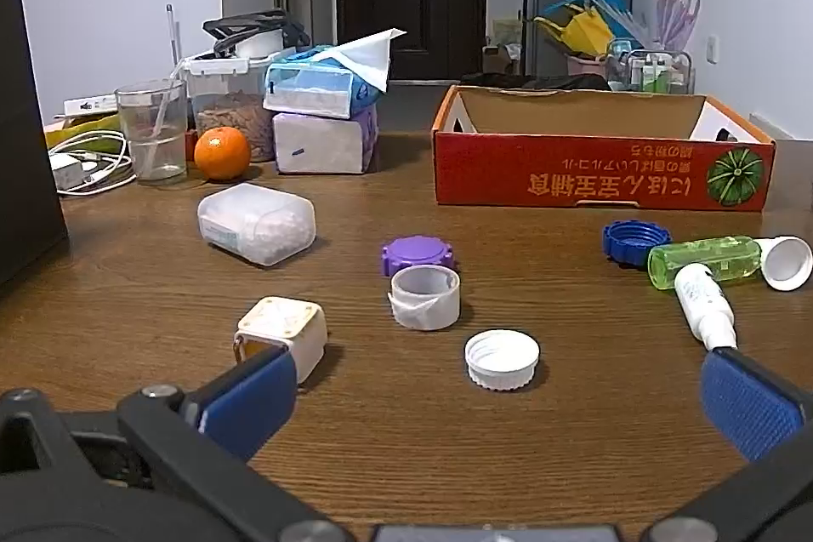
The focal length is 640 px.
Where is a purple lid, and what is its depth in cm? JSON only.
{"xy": [419, 256], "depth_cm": 45.8}
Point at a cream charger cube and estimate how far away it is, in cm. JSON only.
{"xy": [283, 328], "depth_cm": 33.5}
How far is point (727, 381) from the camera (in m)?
0.124
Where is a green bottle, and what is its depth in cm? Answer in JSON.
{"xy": [712, 256], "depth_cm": 44.7}
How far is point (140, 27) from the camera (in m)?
2.625
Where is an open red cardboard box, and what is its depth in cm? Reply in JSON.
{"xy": [602, 174], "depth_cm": 58.4}
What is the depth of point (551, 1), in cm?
315.0
